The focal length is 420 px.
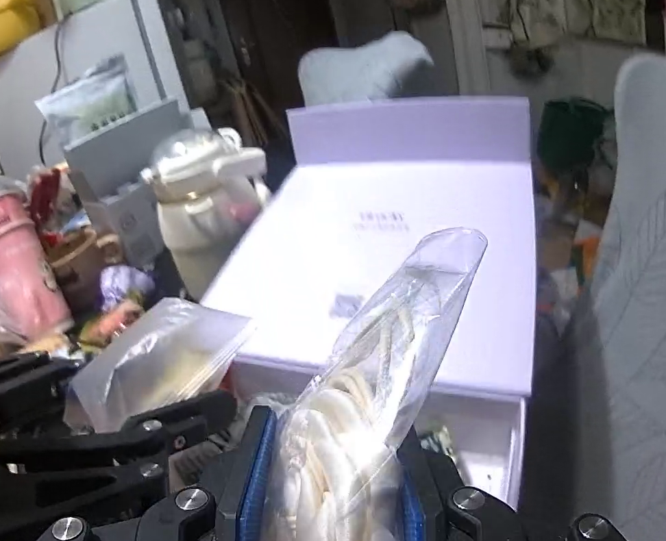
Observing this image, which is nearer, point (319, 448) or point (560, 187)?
point (319, 448)

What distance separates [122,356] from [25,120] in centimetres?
94.5

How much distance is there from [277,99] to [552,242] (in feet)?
9.485

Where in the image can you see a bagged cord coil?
(339, 497)

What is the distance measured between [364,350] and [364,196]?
236 mm

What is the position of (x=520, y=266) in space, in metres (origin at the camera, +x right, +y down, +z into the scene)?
(0.117, -0.004, 0.245)

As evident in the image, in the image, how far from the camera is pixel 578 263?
1.187m

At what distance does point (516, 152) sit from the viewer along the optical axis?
0.325 meters

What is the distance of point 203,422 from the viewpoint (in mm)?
151

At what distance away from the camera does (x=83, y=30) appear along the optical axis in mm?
706

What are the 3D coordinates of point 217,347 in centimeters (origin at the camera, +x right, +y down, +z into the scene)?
(-4.9, 3.2, 17.3)

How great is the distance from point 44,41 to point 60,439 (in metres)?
0.991

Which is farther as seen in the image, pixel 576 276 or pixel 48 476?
pixel 576 276

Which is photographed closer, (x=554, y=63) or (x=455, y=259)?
(x=455, y=259)

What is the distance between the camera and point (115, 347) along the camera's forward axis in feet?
0.564

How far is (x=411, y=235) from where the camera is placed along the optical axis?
0.953 ft

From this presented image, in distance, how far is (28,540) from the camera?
0.225 ft

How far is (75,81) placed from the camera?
1.662 feet
